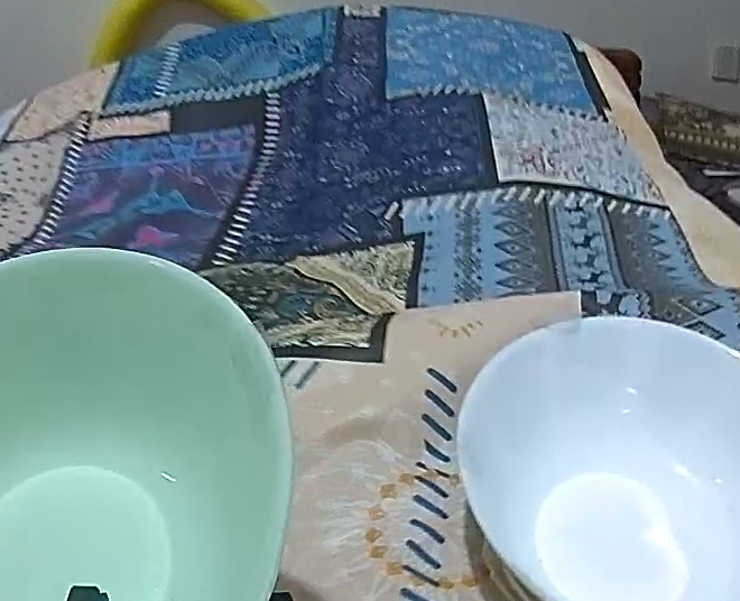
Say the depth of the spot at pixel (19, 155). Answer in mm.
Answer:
Close to 672 mm.
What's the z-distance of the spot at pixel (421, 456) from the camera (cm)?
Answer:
Its depth is about 26.5 cm.
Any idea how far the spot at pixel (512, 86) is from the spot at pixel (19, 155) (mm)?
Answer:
About 503 mm, straight-line.
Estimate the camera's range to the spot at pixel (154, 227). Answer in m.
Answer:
I'd say 0.529 m.
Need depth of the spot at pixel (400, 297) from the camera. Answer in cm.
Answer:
Estimated at 40.4 cm.
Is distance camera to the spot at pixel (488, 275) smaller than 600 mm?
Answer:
yes
